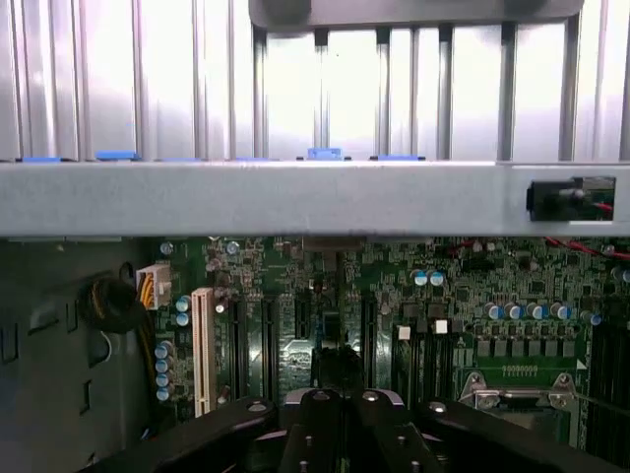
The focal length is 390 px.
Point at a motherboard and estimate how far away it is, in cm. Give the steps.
Pixel: (484, 322)
Edges: (157, 338), (592, 343)
Size in the image = √((592 − 157)² + (343 − 338)²) = 435 px
Real size ≈ 27.2 cm
Distance = focal length × real size ÷ size in the image = 390 × 27.2 ÷ 435 = 24.4 cm
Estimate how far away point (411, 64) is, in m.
0.247
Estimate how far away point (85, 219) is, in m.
0.088
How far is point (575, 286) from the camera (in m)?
0.236
